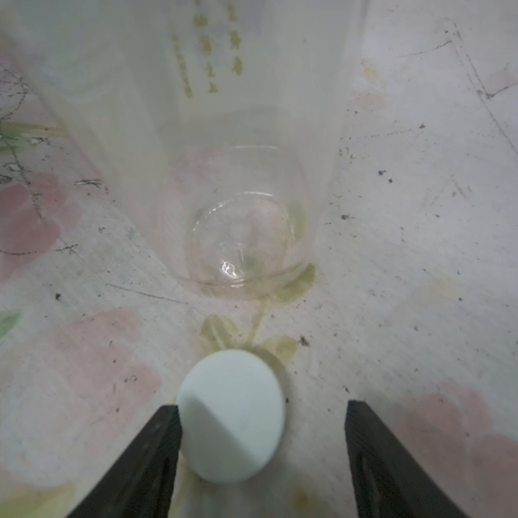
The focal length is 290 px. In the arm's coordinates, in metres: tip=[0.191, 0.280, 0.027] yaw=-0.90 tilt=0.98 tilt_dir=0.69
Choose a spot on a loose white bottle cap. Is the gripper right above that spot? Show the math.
Loose white bottle cap: at (230, 415)
Going straight down, the gripper lands at: (262, 419)
Gap right in the picture ≈ -0.011 m
Gap up in the picture ≈ 0.001 m
Picture right, in the arm's axes = (cos(yaw), sin(yaw)) = (cos(-0.90), sin(-0.90)) = (0.622, -0.783)
Picture up, in the arm's axes = (-sin(yaw), cos(yaw)) = (0.783, 0.622)
Move = gap right * picture right + gap up * picture up = -0.011 * (0.622, -0.783) + 0.001 * (0.783, 0.622) = (-0.006, 0.009) m
Target = tip + move = (0.191, 0.280) + (-0.006, 0.009) = (0.185, 0.289) m
Distance to move = sqrt((-0.006)^2 + 0.009^2) = 0.011 m
Lined up (within 0.02 m)? 0.011 < 0.02, so yes
